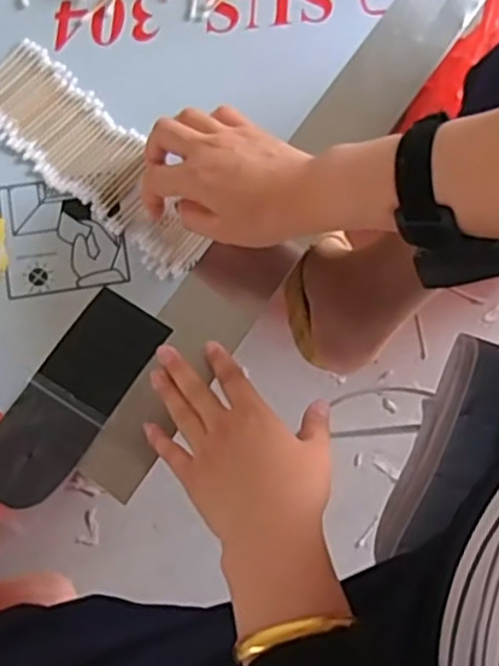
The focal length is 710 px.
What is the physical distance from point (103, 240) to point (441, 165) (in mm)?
267

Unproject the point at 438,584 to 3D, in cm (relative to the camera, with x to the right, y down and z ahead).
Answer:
(12.2, 16.4, 48.7)

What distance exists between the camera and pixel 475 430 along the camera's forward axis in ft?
1.812

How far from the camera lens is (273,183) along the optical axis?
0.444 metres

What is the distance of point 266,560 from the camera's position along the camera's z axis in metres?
0.373

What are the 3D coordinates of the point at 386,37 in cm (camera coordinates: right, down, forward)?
(11.4, -25.2, 59.7)

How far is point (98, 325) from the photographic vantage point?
0.528 meters

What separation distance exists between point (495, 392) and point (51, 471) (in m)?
0.342

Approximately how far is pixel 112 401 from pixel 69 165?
187 mm

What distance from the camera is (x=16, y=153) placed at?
53.8cm

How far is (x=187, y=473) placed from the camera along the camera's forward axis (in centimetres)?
46.3

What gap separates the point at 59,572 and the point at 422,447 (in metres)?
0.558

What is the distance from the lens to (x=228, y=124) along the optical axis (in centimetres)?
49.2

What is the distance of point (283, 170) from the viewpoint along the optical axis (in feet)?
1.475

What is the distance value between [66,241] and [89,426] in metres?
0.143

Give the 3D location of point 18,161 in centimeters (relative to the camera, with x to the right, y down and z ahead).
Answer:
(-18.2, -13.5, 53.6)

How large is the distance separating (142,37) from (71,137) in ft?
0.348

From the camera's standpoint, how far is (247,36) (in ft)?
1.912
